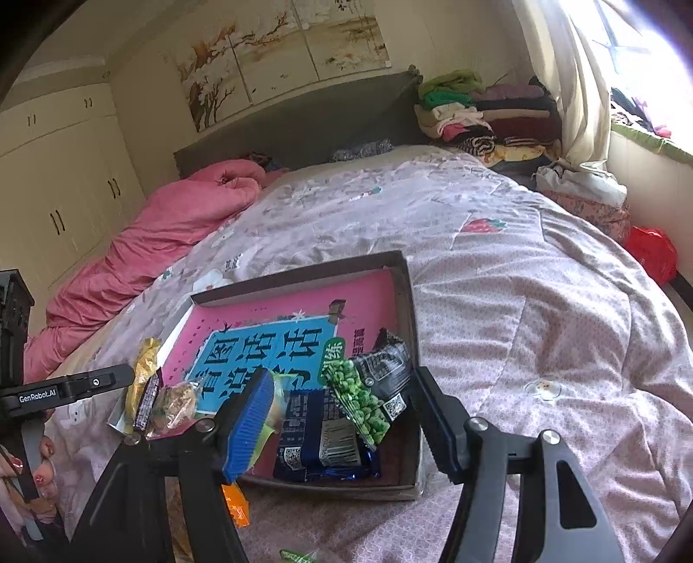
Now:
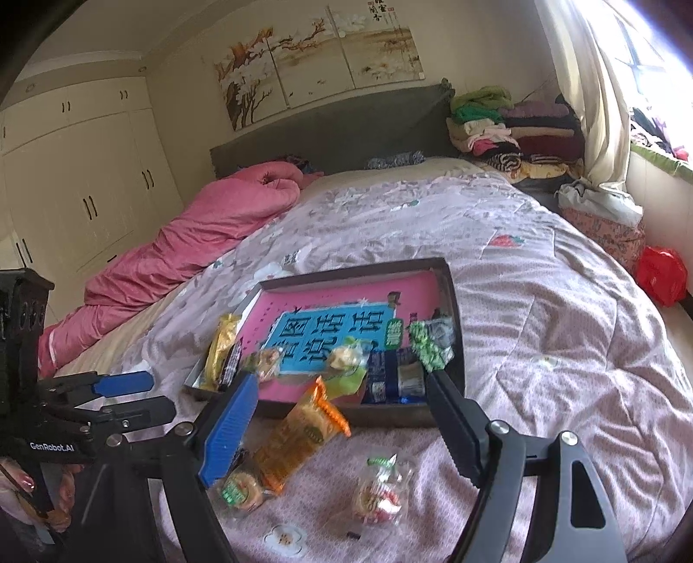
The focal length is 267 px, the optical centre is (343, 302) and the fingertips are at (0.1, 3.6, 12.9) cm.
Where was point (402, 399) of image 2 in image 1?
[328, 470]
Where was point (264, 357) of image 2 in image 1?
[176, 394]
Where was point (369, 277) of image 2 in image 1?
[310, 282]
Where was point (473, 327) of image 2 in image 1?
[442, 347]
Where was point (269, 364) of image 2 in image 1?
[180, 404]
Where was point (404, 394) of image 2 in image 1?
[330, 465]
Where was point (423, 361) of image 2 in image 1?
[355, 420]
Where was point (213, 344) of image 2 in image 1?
[134, 376]
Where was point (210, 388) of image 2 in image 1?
[128, 431]
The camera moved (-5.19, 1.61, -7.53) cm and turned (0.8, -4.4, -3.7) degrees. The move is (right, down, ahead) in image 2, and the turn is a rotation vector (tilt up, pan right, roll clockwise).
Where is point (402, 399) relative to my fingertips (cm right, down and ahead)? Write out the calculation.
Match in image 1: (328, 470)
Lens distortion: too large to triangulate
Estimated depth ≈ 19.7 cm
Right of the camera ≈ 4.7 cm
Down from the camera ≈ 7.6 cm
From the fingertips = (right, down, depth) − fingertips = (4.7, 7.6, 19.7) − (0.1, 3.6, 12.9) = (4.6, 4.0, 6.8) cm
Between the fingers? no
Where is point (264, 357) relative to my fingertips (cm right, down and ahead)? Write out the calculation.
Match in image 1: (176, 394)
Lens distortion: too large to triangulate
Estimated depth ≈ 27.6 cm
Right of the camera ≈ -8.6 cm
Down from the camera ≈ 5.9 cm
From the fingertips = (right, down, depth) − fingertips = (-8.6, 5.9, 27.6) − (0.1, 3.6, 12.9) = (-8.7, 2.3, 14.7) cm
Between the fingers? no
